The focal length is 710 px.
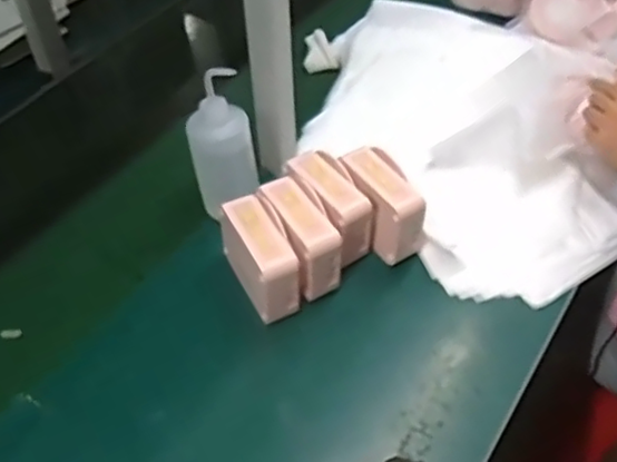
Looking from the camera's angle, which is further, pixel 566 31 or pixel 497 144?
pixel 566 31

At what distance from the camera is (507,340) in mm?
803

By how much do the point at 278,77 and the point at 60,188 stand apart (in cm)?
37.5

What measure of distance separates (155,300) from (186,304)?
44 mm

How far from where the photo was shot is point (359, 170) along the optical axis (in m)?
0.838

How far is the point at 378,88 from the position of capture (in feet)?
3.370

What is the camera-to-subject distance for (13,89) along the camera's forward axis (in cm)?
110.6

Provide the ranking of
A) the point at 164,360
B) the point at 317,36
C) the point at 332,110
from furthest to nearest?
the point at 317,36 → the point at 332,110 → the point at 164,360

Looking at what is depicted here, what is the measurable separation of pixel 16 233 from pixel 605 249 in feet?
2.529

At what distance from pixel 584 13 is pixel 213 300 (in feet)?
2.330

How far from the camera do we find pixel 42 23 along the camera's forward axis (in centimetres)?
105.7

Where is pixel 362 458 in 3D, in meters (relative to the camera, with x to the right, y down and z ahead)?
(0.054, 0.225, 0.705)

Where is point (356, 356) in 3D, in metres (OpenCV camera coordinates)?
(0.053, 0.137, 0.776)

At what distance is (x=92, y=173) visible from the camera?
41.21 inches

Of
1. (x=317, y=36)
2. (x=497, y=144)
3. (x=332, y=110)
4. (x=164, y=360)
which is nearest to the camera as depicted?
(x=164, y=360)

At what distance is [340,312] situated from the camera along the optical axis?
0.811 metres

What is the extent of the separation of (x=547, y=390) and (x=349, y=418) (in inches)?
29.09

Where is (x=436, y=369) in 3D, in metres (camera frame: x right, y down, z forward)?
(0.139, 0.151, 0.779)

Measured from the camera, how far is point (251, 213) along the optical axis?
79.6cm

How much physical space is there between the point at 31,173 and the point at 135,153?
0.527 feet

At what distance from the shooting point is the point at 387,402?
0.747m

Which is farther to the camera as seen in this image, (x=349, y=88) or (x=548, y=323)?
(x=349, y=88)

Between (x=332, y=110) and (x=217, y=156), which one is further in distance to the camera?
(x=332, y=110)
